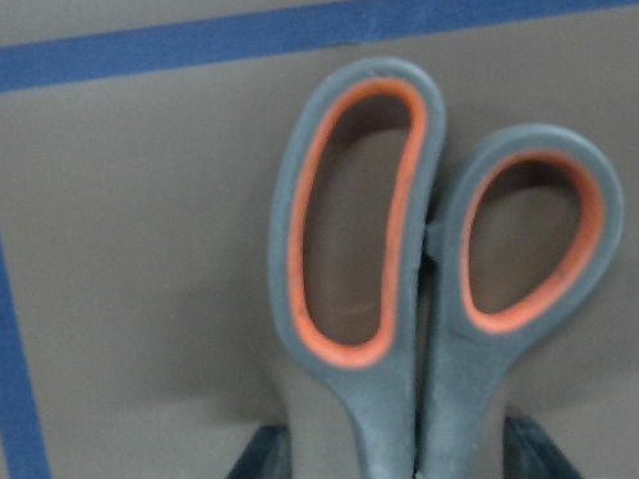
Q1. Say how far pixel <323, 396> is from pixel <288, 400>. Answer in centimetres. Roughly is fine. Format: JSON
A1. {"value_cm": 1}

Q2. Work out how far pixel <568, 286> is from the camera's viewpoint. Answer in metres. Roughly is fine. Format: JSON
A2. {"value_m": 0.13}

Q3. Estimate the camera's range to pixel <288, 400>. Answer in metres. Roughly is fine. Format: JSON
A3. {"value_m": 0.15}

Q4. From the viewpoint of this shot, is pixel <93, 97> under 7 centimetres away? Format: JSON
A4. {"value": false}

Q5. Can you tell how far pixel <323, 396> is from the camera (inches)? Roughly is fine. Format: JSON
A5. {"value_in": 6}

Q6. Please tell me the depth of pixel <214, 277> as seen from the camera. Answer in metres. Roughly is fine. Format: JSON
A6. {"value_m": 0.14}

